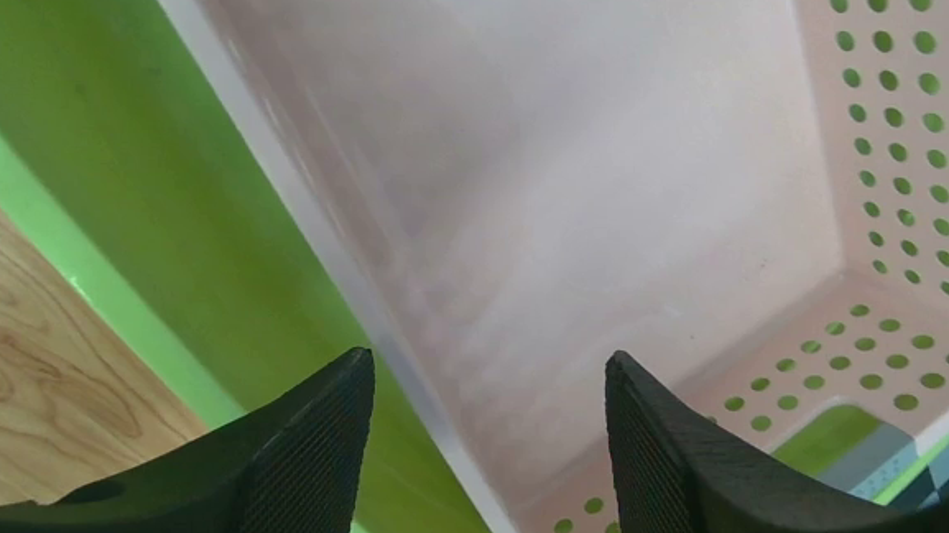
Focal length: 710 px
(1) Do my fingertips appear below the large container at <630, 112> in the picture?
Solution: yes
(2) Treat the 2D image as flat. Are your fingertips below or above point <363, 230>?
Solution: below
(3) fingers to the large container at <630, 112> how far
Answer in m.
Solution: 0.145
